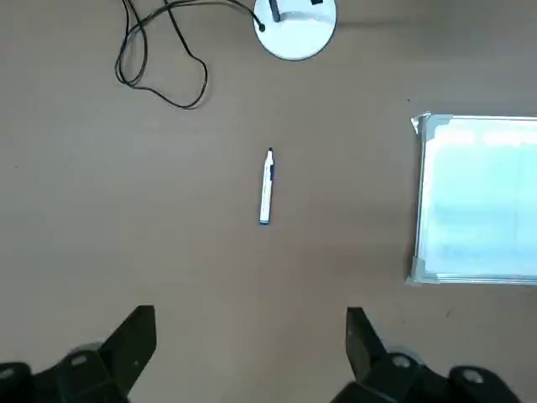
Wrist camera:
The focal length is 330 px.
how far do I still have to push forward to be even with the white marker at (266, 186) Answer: 43.0 centimetres
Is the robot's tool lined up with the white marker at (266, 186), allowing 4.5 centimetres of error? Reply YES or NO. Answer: YES
